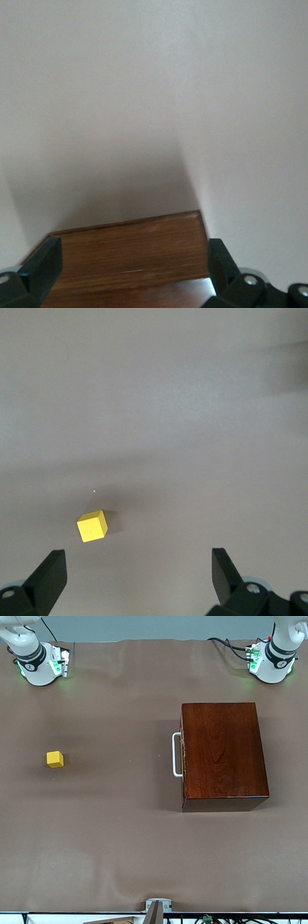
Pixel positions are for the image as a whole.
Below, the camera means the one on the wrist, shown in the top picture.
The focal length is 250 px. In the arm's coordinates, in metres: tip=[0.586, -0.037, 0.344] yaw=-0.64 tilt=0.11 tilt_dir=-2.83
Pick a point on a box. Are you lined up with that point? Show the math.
Box: pixel (128, 246)
Where the gripper would land: (156, 156)
Gap right in the picture ≈ -0.048 m
Gap up in the picture ≈ -0.145 m
Picture right, in the arm's axes = (cos(yaw), sin(yaw)) = (cos(-0.64), sin(-0.64)) = (0.802, -0.597)
Picture up, in the arm's axes = (-sin(yaw), cos(yaw)) = (0.597, 0.802)
Move = gap right × picture right + gap up × picture up = -0.048 × (0.802, -0.597) + (-0.145) × (0.597, 0.802) = (-0.125, -0.088) m
New position = tip + move = (0.586, -0.037) + (-0.125, -0.088) = (0.461, -0.125) m
Length of the move = √((-0.125)² + (-0.088)²) = 0.153 m
Lined up (within 0.02 m)? 0.153 ≥ 0.02, so no
